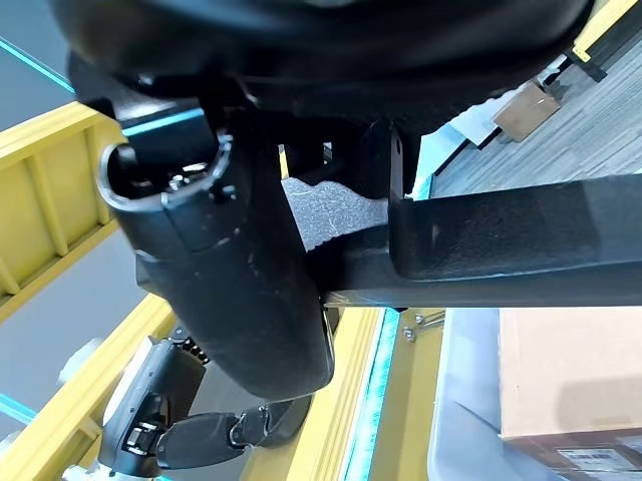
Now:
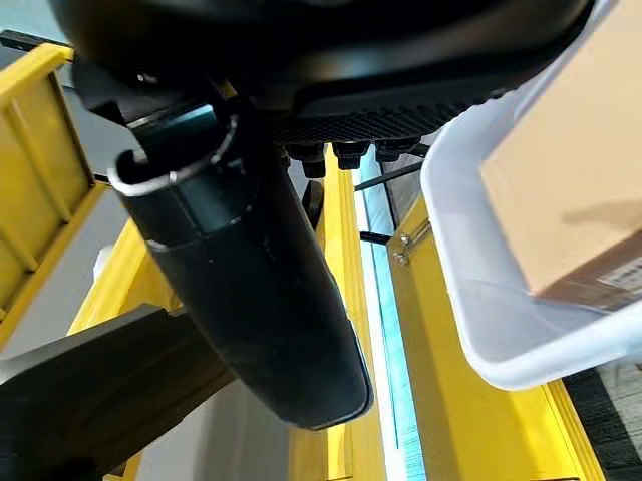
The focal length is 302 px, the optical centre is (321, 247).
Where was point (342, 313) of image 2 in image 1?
on the gripper
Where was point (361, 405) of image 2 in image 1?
on the gripper
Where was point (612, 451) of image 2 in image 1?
out of view
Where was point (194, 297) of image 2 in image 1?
on the gripper
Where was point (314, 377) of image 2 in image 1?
on the gripper
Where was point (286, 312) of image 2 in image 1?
on the gripper
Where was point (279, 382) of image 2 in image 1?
on the gripper
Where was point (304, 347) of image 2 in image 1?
on the gripper
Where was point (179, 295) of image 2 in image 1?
on the gripper
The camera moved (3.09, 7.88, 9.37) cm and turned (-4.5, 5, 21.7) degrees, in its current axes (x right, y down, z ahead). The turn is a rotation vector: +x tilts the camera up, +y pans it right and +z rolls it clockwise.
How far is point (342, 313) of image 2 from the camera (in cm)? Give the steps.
Same point in image 1: it moves with the camera, so can't triangulate
Depth ≈ 7.2 cm
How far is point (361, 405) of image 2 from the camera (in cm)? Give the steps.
Same point in image 1: it moves with the camera, so can't triangulate
Depth ≈ 8.1 cm
